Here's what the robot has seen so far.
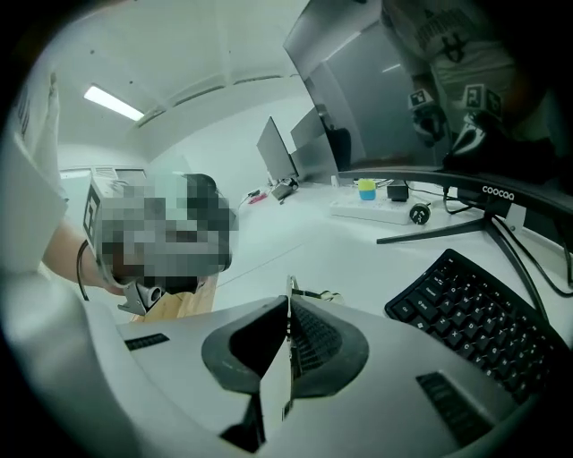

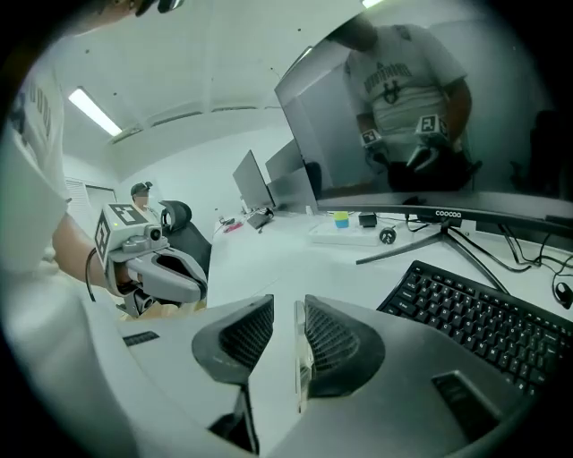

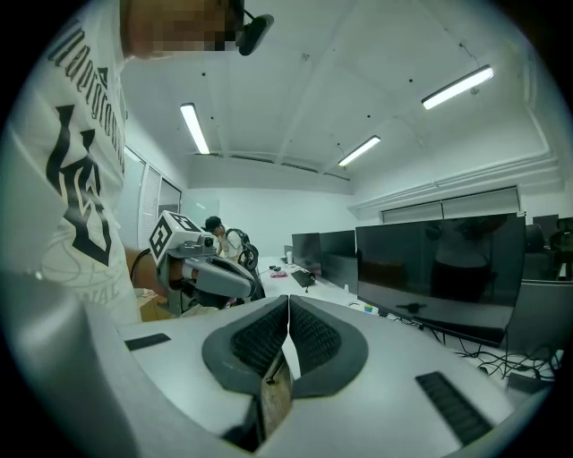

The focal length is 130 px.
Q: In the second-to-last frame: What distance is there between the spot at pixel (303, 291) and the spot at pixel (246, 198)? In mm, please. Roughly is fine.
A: approx 1087 millimeters
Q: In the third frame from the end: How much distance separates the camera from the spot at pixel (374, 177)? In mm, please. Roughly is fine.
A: Around 225 millimeters.
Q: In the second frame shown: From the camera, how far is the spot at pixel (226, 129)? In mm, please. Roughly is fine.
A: It's about 2659 millimeters away.
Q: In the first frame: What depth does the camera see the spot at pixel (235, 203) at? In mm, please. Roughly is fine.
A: Somewhere near 2853 millimeters.
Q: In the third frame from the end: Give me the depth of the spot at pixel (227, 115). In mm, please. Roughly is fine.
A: 2325 millimeters or so.
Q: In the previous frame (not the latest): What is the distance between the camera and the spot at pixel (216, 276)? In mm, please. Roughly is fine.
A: Depth: 449 millimeters.
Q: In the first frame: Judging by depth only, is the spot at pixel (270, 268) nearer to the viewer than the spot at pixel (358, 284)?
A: No.
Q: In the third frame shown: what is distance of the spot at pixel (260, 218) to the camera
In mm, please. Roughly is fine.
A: It's 3384 millimeters away.
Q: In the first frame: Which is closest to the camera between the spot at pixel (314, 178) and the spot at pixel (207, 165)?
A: Closer: the spot at pixel (314, 178)
